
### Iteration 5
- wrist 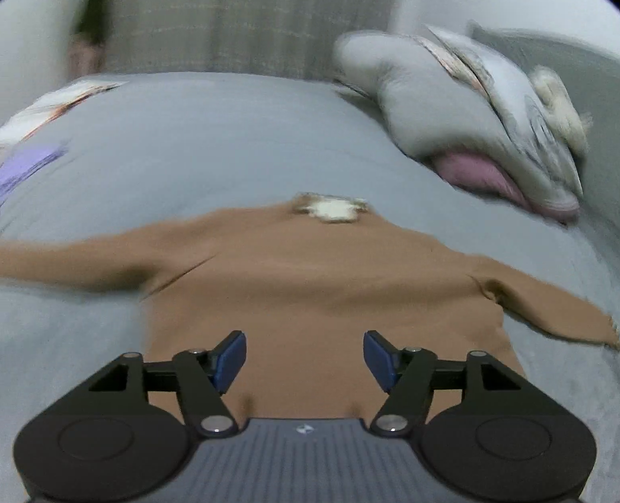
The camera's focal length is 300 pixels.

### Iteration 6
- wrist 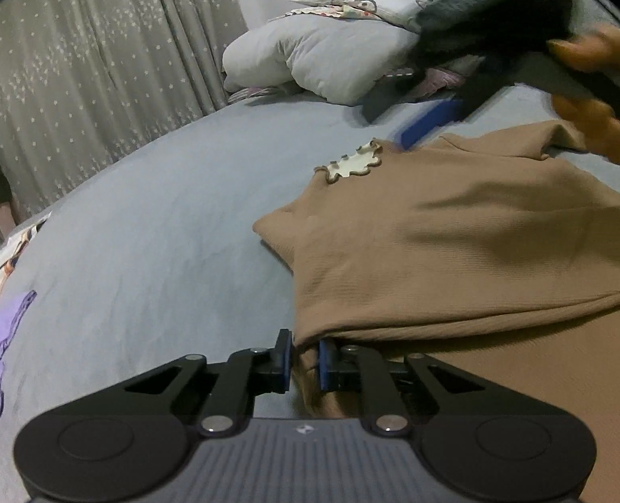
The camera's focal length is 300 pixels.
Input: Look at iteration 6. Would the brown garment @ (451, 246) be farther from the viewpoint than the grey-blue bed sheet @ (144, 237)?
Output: No
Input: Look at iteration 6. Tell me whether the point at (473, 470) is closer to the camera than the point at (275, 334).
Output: Yes
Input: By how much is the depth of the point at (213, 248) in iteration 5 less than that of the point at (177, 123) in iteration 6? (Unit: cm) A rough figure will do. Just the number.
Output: 174
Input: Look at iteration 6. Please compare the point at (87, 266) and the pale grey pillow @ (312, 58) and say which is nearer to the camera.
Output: point at (87, 266)
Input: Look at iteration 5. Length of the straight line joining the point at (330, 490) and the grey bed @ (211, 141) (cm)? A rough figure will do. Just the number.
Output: 57
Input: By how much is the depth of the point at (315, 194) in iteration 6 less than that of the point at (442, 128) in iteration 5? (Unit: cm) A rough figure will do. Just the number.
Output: 28
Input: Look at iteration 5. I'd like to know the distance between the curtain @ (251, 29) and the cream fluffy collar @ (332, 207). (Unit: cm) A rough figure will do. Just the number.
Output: 220
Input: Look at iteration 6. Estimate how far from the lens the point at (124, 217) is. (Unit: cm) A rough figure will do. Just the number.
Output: 45
